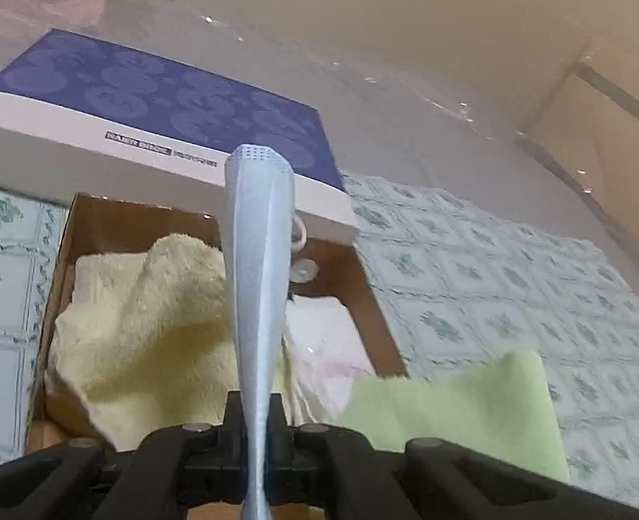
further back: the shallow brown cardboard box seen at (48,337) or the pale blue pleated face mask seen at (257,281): The shallow brown cardboard box
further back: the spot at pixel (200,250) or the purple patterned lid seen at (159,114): The purple patterned lid seen at (159,114)
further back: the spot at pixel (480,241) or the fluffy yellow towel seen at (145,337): The spot at pixel (480,241)
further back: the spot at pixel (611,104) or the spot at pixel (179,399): The spot at pixel (611,104)
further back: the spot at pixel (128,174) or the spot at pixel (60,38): The spot at pixel (60,38)
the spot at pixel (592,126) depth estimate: 146 cm
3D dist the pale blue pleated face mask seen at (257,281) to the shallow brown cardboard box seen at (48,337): 15 cm
